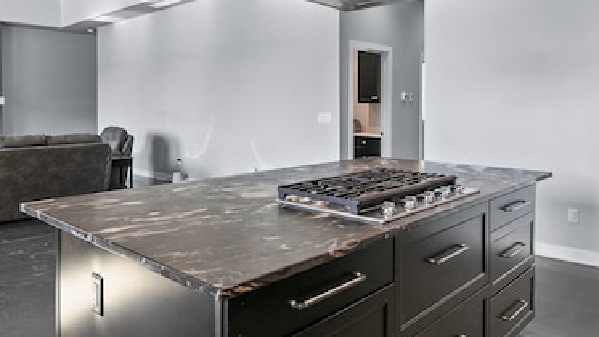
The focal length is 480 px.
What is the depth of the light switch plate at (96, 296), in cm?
142.6
